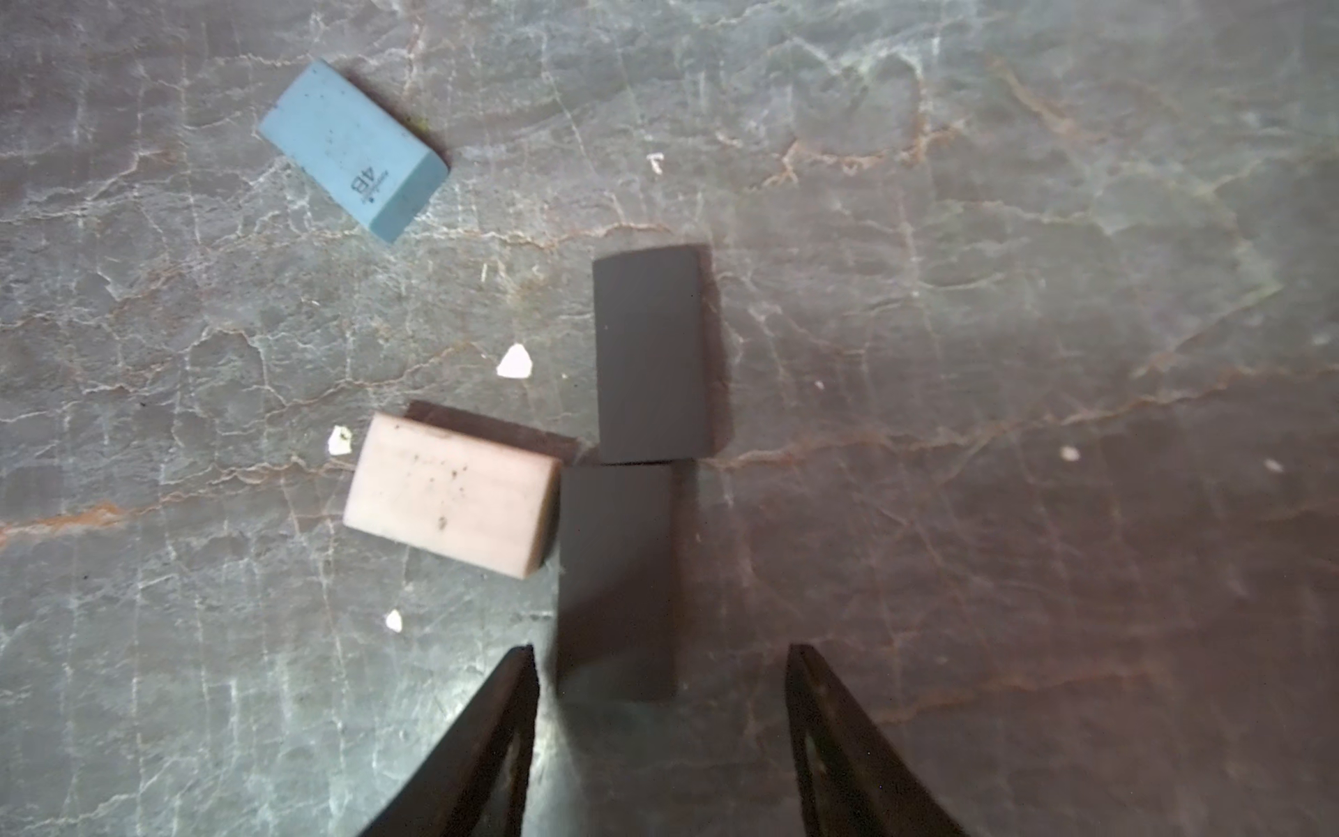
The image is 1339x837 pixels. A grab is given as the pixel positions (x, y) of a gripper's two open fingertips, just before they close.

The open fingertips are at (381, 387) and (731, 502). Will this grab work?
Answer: Yes

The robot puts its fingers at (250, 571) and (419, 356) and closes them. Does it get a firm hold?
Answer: No

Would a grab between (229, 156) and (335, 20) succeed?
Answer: No

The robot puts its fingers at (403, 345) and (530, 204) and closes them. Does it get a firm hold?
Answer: No

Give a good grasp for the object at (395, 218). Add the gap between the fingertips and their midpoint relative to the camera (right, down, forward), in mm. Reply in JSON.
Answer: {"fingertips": [[303, 227], [419, 89]], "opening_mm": 47, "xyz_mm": [-81, -64, 127]}

